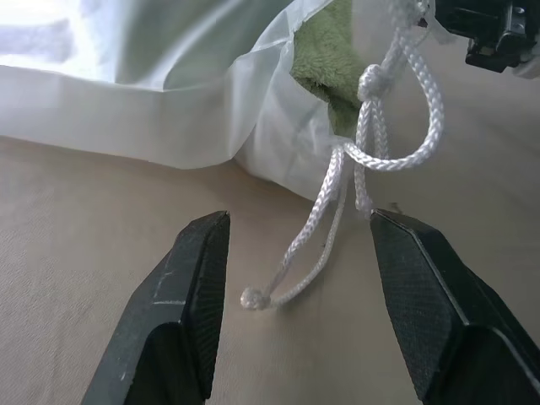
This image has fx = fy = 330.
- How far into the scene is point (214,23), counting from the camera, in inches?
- roughly 5.1 in
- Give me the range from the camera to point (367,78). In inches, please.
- roughly 4.2 in
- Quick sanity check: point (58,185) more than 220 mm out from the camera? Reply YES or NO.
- NO
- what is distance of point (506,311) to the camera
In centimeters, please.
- roughly 6.0 cm
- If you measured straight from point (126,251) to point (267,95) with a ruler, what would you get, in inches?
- roughly 3.2 in
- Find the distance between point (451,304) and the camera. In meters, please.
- roughly 0.060 m
